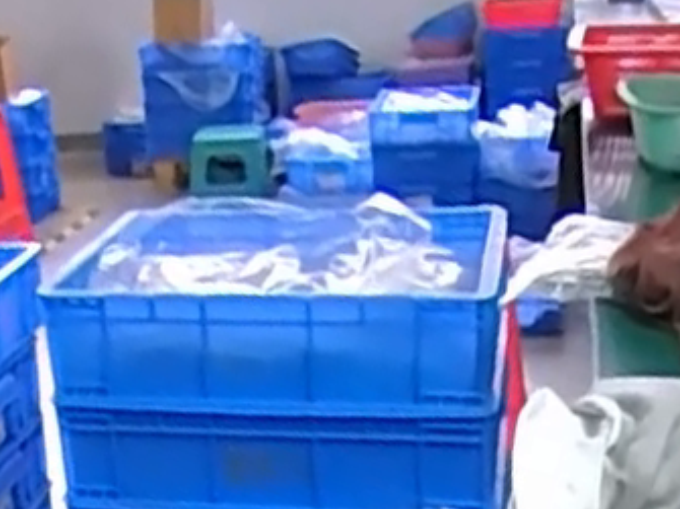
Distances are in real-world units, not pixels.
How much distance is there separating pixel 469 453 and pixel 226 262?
12.97 inches

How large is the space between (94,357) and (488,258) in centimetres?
44.0

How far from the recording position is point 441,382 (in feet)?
3.58

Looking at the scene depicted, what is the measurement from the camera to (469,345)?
109.5 cm

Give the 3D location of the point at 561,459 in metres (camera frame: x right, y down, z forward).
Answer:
(0.107, 0.100, 0.643)

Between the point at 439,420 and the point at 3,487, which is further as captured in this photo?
the point at 3,487

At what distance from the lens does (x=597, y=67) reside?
1.61 meters

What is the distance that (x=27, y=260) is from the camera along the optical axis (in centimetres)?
156.4

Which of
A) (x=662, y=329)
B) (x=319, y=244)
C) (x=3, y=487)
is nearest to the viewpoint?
(x=662, y=329)

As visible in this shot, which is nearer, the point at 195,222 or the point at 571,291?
the point at 571,291

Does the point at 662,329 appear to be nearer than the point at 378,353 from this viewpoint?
Yes

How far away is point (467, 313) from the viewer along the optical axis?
1.09 meters

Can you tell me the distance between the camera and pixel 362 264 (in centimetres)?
122.7

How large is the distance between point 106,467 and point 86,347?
113 millimetres

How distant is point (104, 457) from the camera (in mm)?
1167

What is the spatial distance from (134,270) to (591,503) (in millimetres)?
725

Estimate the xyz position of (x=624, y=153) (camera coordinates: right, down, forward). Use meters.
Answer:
(0.314, -0.113, 1.477)

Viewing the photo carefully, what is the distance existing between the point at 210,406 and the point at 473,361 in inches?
9.26

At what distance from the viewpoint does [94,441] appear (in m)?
1.17

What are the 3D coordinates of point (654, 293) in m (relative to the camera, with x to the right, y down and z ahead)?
(0.210, 0.026, 0.893)

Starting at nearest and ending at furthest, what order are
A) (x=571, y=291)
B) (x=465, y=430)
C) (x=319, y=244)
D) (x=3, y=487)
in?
(x=571, y=291) < (x=465, y=430) < (x=319, y=244) < (x=3, y=487)

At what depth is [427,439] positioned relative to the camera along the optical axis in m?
1.11

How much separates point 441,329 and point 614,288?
19.3cm
